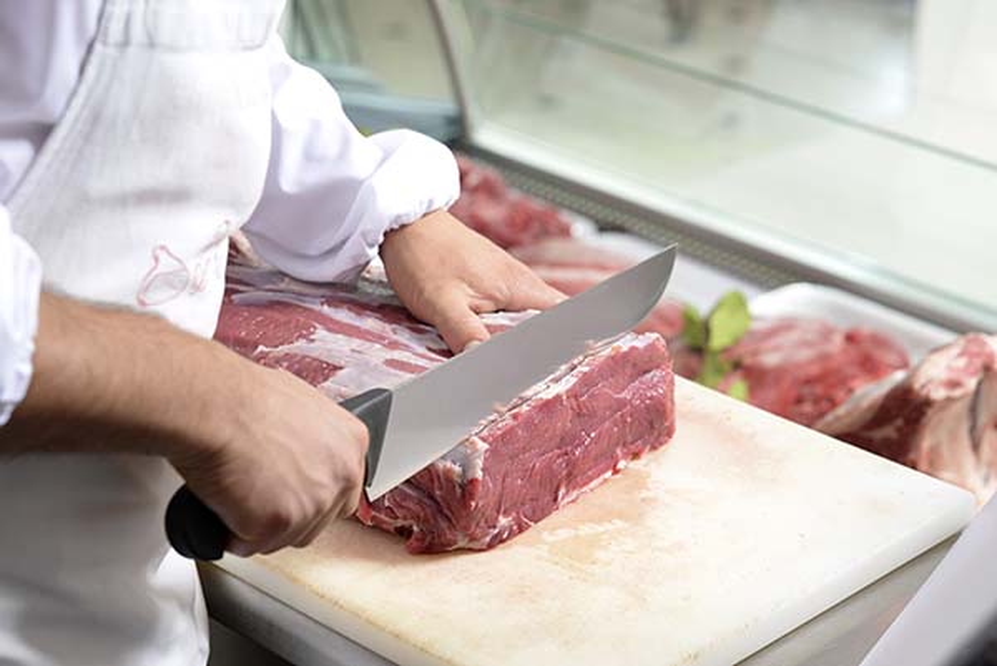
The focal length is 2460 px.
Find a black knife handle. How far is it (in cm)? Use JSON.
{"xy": [213, 530], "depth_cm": 142.0}
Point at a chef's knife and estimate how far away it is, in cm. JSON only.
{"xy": [461, 391], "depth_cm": 161.4}
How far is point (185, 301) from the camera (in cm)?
150.5
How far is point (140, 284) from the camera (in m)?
1.47
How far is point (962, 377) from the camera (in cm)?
199.4
